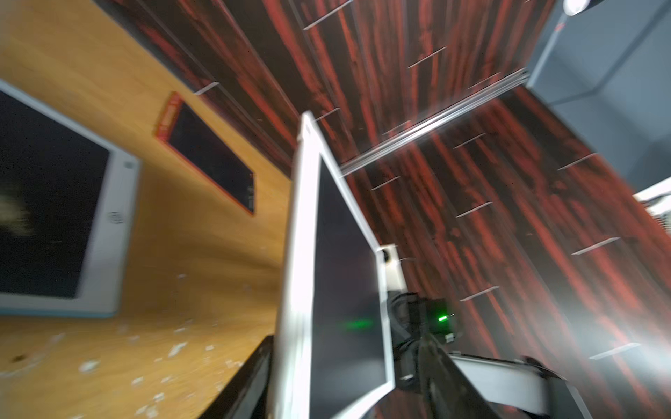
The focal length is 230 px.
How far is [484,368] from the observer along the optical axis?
391mm

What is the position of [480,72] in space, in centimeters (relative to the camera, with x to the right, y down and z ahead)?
(46.7, -45.0, 80.3)

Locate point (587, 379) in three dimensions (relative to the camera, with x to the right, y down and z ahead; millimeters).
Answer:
(604, 388, 579)

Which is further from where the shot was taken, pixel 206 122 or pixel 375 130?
pixel 375 130

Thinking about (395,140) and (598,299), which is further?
(395,140)

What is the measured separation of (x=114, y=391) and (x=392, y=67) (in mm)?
771

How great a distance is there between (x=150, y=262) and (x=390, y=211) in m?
0.712

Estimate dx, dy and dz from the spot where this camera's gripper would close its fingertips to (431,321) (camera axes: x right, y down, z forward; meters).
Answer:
(0.152, 0.127, 0.316)

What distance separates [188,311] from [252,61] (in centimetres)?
48.0

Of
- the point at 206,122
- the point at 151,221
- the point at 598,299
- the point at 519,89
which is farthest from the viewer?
the point at 519,89

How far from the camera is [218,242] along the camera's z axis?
0.385m

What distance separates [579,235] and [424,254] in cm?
42.5

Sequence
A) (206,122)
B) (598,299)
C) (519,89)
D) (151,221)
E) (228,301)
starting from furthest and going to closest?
(519,89), (598,299), (206,122), (228,301), (151,221)

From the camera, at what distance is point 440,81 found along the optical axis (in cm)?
76.8

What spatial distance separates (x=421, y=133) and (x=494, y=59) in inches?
11.90

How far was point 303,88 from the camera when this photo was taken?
24.18 inches

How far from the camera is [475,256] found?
2.412ft

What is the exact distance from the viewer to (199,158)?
0.426 metres

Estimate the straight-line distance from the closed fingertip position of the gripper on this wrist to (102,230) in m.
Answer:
0.283

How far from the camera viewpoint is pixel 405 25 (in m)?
0.570

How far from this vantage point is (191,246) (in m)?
0.332

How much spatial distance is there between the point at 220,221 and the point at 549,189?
0.910m

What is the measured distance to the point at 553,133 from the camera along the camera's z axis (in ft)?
2.526

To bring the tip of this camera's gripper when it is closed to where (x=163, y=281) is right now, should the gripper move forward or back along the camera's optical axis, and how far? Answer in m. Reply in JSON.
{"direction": "forward", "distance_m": 0.180}

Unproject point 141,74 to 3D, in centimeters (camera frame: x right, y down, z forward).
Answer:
(-32.6, -20.9, 37.8)

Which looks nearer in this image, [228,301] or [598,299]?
[228,301]

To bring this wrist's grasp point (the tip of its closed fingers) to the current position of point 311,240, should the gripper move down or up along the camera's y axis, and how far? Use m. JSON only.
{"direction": "up", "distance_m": 0.038}
